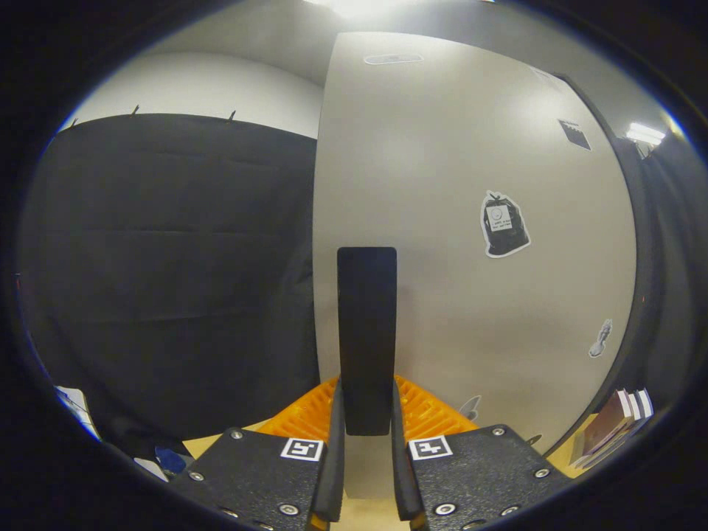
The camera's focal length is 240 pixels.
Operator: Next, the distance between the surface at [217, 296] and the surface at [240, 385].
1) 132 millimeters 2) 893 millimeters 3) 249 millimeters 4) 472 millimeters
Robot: 4
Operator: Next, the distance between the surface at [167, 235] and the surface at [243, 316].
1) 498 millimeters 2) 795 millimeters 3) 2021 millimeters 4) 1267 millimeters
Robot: 1
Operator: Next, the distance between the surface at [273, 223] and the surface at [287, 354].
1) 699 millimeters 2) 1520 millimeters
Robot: 1
